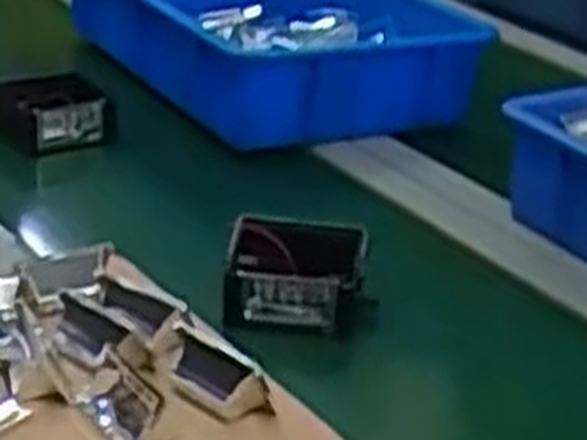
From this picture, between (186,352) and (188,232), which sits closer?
(186,352)

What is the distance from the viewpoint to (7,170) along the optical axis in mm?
1181

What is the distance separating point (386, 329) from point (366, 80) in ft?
1.13

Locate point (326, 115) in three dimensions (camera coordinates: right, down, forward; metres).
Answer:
(0.030, -0.095, 1.230)

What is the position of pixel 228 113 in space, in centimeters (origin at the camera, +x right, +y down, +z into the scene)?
(-5.8, -9.5, 120.5)

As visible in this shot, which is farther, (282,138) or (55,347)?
(282,138)

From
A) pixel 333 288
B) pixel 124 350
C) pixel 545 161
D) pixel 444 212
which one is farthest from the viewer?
pixel 444 212

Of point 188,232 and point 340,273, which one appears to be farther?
point 188,232

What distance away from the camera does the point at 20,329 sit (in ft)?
2.46

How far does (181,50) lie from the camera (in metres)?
1.27

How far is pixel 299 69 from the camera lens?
3.732 ft

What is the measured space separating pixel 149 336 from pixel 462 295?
0.27 m

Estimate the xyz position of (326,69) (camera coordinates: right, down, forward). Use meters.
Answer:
(0.028, -0.129, 1.160)

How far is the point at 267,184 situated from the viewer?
1.21 m

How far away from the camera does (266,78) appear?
1142mm

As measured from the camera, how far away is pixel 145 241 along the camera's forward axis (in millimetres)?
1242

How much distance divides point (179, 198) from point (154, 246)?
6.2cm

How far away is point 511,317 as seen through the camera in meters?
0.93

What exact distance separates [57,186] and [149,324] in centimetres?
44.9

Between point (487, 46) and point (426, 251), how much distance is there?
381 mm

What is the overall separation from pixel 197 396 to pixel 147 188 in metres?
0.51

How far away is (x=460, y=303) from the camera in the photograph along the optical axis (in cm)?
92.5

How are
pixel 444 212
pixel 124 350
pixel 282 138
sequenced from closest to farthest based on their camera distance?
pixel 124 350 → pixel 444 212 → pixel 282 138
